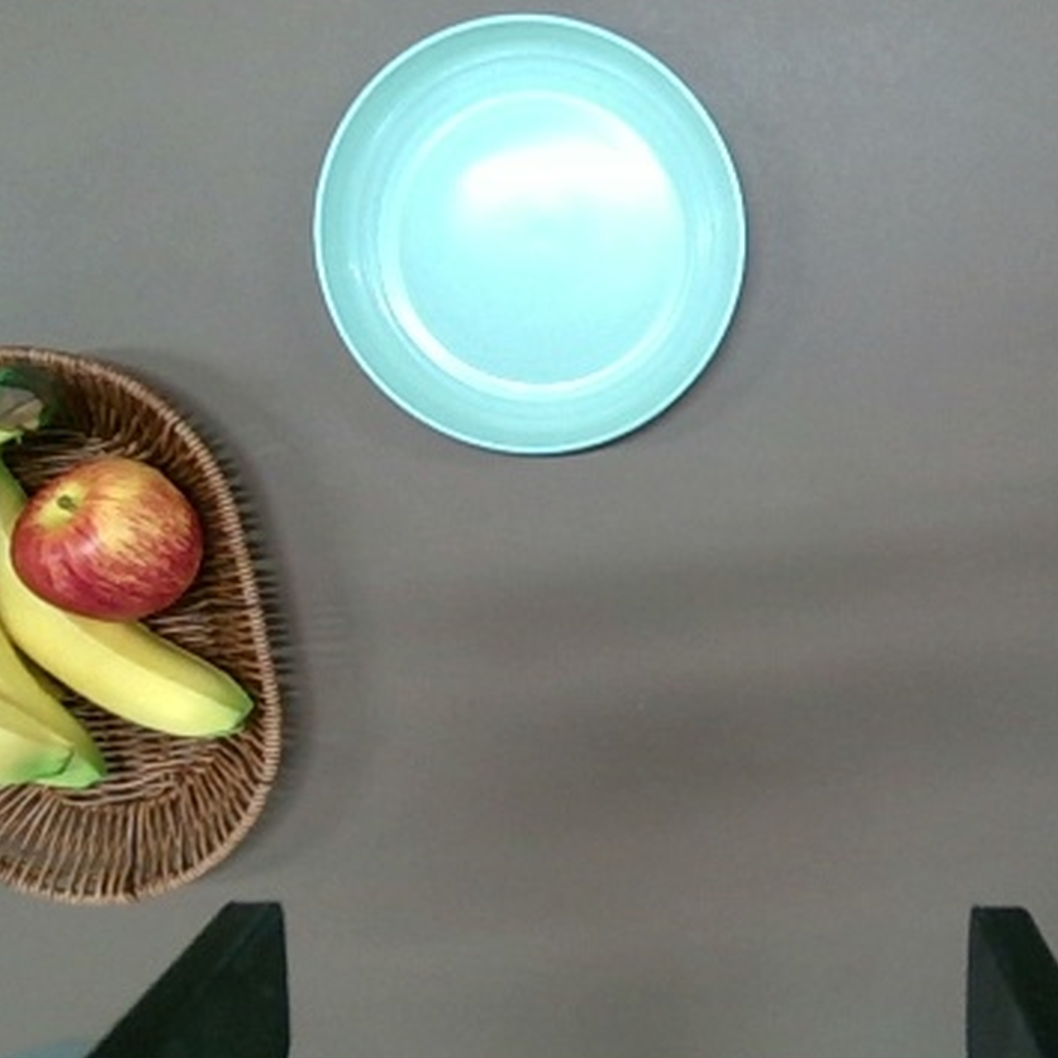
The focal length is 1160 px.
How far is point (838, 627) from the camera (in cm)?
58.0
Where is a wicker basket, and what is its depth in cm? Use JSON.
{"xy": [174, 806], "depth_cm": 58.7}
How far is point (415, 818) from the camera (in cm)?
60.0
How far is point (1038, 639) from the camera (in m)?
0.58
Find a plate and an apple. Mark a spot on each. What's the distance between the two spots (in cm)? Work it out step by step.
Plate: pixel (531, 225), depth ≈ 54.6 cm
Apple: pixel (108, 537), depth ≈ 50.9 cm
Offset across the image ≈ 23.4 cm
Depth offset = 54.6 − 50.9 = 3.7 cm
Distance = √(offset across the image² + depth offset²) = √(23.4² + 3.7²) = 23.7 cm
